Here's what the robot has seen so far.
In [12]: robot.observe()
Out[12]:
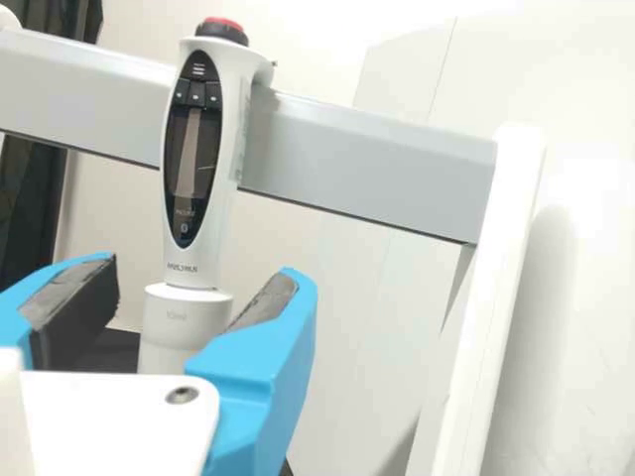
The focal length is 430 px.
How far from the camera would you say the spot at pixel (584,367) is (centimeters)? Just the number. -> 19.9
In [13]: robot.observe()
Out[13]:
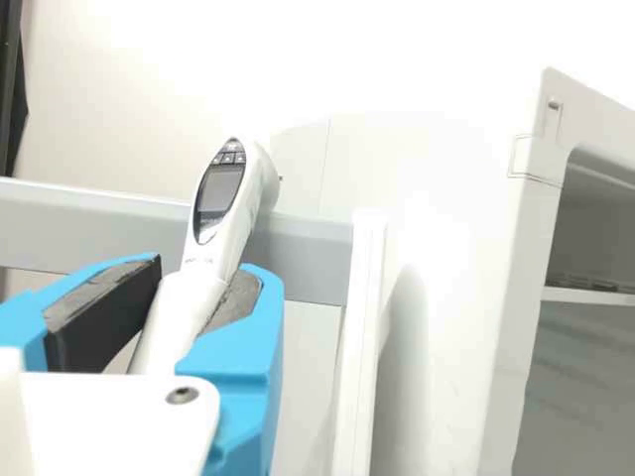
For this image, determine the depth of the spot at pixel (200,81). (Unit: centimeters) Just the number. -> 96.8
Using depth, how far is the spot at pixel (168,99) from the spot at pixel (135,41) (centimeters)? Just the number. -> 14.9
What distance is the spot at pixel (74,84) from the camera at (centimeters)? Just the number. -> 97.3
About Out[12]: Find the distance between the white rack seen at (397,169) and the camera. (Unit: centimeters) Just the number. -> 19.8
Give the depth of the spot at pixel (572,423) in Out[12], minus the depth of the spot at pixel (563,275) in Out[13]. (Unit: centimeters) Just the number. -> -28.5
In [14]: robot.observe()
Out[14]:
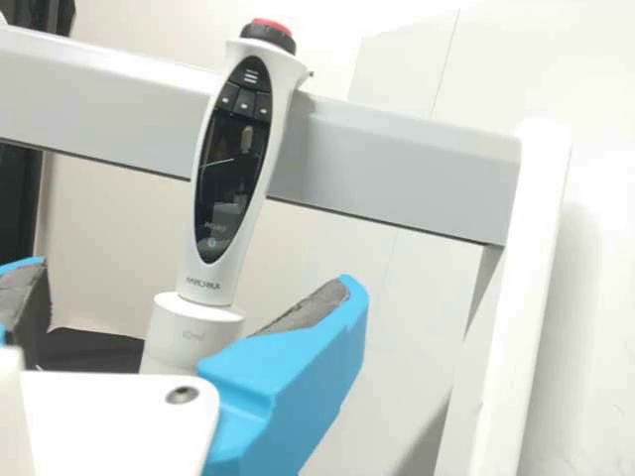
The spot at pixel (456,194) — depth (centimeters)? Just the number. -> 19.2
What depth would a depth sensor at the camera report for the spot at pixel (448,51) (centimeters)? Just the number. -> 31.3
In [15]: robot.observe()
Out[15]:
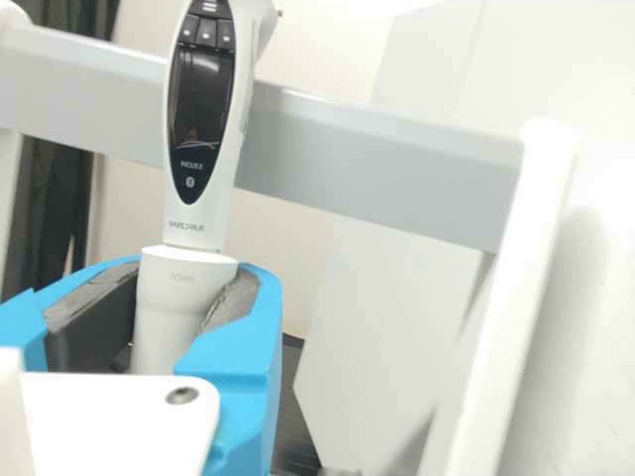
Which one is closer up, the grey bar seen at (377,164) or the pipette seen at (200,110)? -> pipette
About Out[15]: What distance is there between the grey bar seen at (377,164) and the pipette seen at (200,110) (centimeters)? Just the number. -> 9.4
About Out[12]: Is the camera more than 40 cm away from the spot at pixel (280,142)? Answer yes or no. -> No
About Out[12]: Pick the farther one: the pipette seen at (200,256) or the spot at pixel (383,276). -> spot at pixel (383,276)
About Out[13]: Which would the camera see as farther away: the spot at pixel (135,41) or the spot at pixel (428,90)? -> spot at pixel (135,41)
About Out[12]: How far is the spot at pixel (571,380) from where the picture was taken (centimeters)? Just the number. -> 20.4
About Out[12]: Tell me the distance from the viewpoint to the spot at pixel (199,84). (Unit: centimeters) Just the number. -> 16.8
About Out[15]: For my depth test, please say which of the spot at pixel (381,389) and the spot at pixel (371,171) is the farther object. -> spot at pixel (381,389)
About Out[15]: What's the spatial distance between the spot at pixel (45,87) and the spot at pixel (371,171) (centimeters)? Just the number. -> 15.5
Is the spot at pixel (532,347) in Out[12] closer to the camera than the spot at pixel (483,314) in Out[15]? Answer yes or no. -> No
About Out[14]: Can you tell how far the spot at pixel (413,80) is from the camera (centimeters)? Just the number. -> 34.4
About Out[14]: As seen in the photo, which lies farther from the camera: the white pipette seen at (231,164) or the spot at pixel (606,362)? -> spot at pixel (606,362)
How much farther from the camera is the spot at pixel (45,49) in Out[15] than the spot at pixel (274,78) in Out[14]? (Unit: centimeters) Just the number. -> 3.9
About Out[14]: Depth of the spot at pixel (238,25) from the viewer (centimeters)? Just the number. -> 88.1
